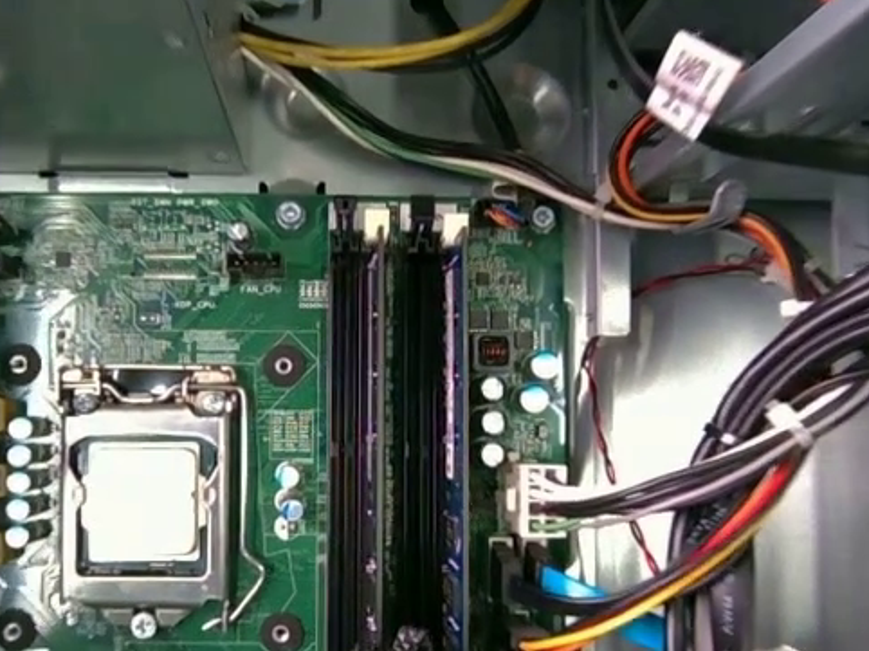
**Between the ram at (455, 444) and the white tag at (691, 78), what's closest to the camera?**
white tag

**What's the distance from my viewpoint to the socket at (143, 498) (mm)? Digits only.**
196

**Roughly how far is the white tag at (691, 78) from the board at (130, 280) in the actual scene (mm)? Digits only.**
148

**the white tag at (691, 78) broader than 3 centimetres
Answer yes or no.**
no

